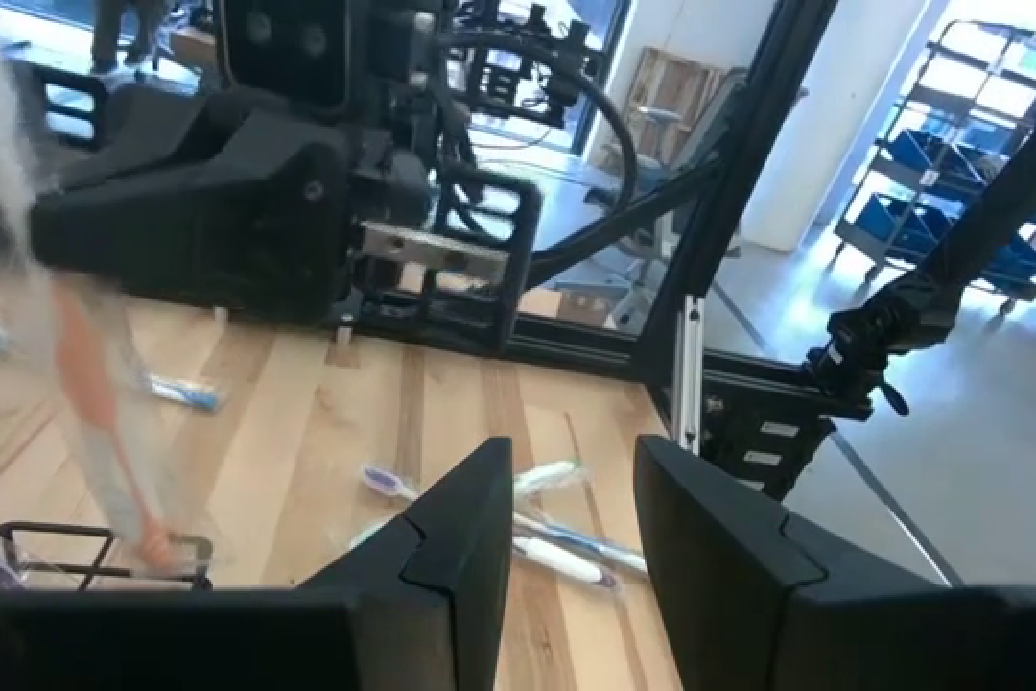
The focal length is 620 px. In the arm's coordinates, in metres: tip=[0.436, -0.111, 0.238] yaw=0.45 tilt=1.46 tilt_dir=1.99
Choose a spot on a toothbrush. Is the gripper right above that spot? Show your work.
Toothbrush: pixel (543, 553)
Going straight down, the gripper lands: below the picture
Error right in the picture ≈ 0.063 m
Error up in the picture ≈ 0.215 m
Picture right, in the arm's axes = (cos(yaw), sin(yaw)) = (cos(0.45), sin(0.45)) = (0.900, 0.435)
Picture up, in the arm's axes = (-sin(yaw), cos(yaw)) = (-0.435, 0.900)
Move = error right * picture right + error up * picture up = 0.063 * (0.900, 0.435) + 0.215 * (-0.435, 0.900) = (-0.037, 0.221) m
New position = tip + move = (0.436, -0.111) + (-0.037, 0.221) = (0.399, 0.110) m
Distance to move = sqrt((-0.037)^2 + 0.221^2) = 0.224 m
Lined up (within 0.02 m)? 0.224 >= 0.02, so no
